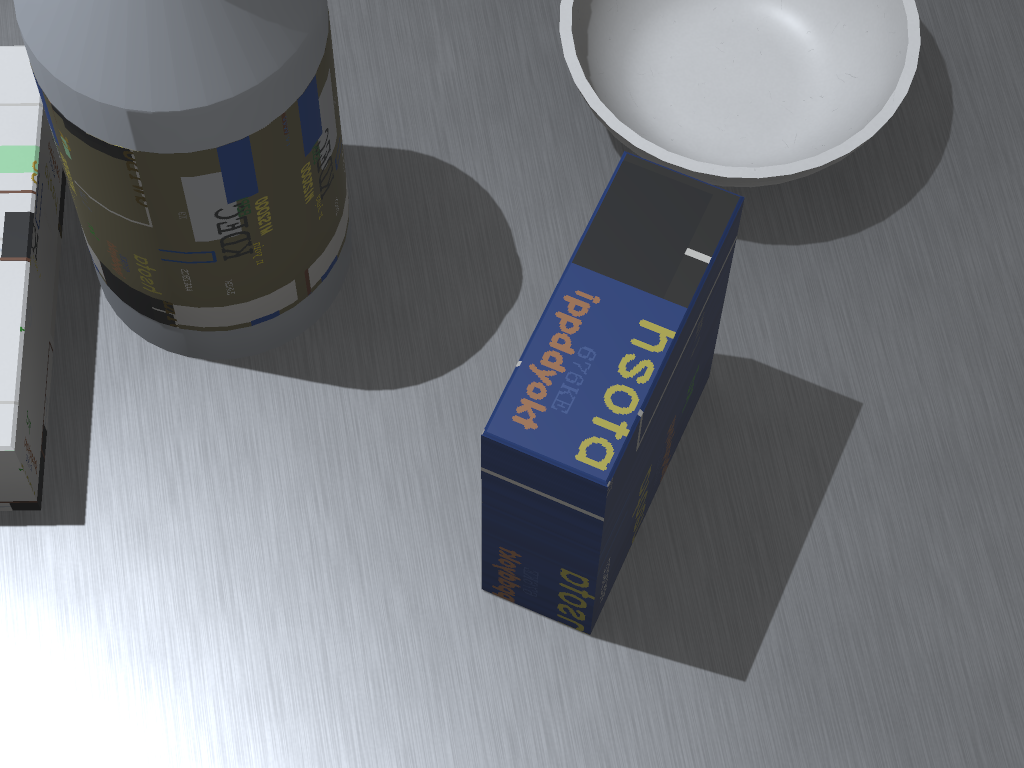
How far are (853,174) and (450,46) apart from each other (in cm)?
11.0

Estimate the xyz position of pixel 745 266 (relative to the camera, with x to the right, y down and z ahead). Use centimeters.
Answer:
(5.8, -2.9, 56.3)

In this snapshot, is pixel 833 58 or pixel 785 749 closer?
pixel 785 749

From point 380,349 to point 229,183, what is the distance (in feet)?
0.28

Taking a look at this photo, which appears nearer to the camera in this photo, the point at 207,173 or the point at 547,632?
the point at 207,173

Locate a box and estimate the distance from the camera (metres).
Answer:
(604, 391), 0.451 metres

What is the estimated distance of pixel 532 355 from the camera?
45.5 centimetres

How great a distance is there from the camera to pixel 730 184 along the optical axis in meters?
0.55

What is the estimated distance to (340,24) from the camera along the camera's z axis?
59.4 centimetres

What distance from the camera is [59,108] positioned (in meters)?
0.47

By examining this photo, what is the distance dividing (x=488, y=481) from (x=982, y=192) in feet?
0.58

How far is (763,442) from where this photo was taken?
0.54m

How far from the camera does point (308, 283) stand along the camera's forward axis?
536 mm

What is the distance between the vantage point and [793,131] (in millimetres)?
576

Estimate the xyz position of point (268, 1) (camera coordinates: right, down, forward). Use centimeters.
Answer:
(-4.9, -7.6, 45.1)

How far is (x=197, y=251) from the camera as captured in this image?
1.647ft

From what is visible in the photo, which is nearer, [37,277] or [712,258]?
[712,258]

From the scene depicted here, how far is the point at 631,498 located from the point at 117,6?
0.15m
